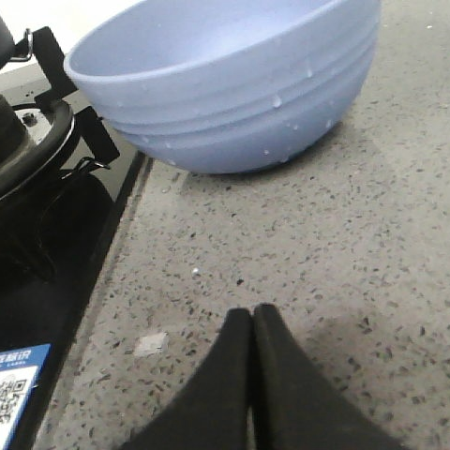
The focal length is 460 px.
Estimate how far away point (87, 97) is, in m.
0.192
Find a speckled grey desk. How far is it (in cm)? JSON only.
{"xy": [402, 282], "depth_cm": 15.3}
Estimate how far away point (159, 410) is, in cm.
14.3
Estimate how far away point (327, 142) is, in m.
0.233
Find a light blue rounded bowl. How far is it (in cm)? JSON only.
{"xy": [234, 84], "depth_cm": 16.0}
